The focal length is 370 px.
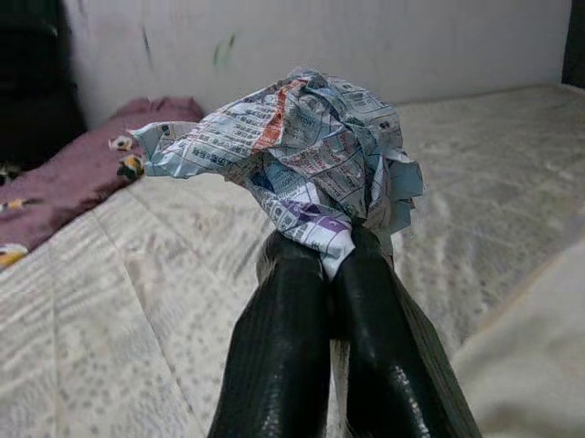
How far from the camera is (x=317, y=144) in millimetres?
100

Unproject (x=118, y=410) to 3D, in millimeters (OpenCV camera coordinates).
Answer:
(-147, 166, 313)

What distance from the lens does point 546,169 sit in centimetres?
62.1

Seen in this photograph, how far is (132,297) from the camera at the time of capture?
1.535 feet

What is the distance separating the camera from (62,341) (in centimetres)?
41.1

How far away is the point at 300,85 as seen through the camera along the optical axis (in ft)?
0.367

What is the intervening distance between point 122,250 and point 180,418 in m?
0.369

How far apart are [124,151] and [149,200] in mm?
487

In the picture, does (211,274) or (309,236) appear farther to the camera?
(211,274)

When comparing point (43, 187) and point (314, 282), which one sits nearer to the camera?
point (314, 282)

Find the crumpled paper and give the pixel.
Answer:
(292, 156)

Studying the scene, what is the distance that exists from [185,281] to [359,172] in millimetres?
424

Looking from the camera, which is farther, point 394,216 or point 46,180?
point 46,180

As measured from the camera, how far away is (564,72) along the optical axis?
1.114 metres

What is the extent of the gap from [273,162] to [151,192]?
0.822 meters

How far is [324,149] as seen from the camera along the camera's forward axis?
0.329 feet

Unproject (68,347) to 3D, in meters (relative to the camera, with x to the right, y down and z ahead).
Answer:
(-0.243, 0.144, 0.401)

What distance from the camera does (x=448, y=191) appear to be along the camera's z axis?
60.2 centimetres
